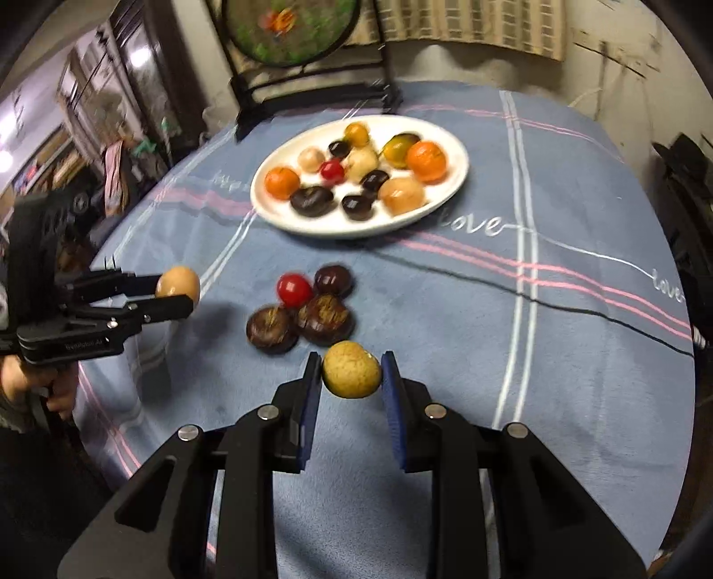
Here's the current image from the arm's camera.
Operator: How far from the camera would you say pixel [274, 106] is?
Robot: 51 centimetres
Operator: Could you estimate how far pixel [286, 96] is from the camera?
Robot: 48 centimetres
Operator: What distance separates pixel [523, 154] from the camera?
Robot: 28 centimetres
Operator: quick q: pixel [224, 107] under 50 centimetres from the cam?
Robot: No
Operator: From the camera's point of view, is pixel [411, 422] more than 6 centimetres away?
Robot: Yes
